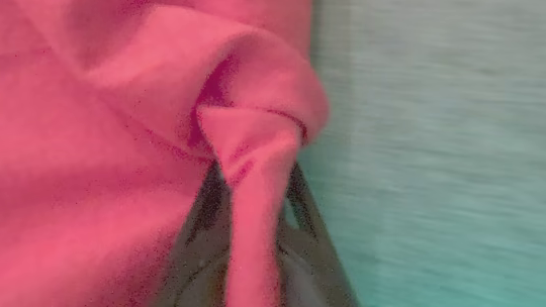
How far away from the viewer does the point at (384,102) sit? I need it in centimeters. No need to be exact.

12

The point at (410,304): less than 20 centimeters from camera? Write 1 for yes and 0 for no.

1

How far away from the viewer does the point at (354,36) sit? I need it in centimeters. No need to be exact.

13

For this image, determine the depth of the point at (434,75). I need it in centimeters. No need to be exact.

12

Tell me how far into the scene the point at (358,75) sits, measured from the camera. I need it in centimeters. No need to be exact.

12

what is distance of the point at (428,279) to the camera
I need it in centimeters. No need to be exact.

11

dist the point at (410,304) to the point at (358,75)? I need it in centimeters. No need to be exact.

5

